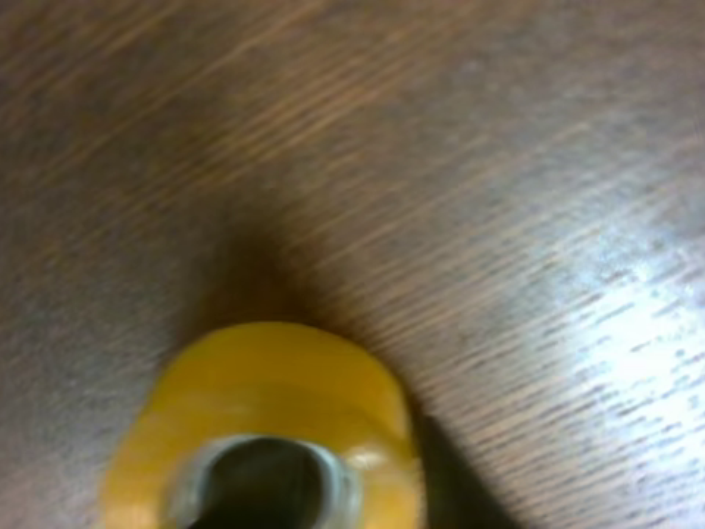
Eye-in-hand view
the spot at pixel (332,372) camera depth = 79 millimeters.
depth of the spot at pixel (598,457) = 102 millimeters.
the spot at pixel (294,384) depth estimate = 74 millimeters.
distance camera to the spot at pixel (30,353) = 91 millimeters.
measured distance the spot at pixel (332,372) to the spot at pixel (682,447) = 81 millimeters.
closer: the spot at pixel (682,447) or the spot at pixel (303,134) = The spot at pixel (303,134).
camera depth of the spot at pixel (526,362) = 93 millimeters.
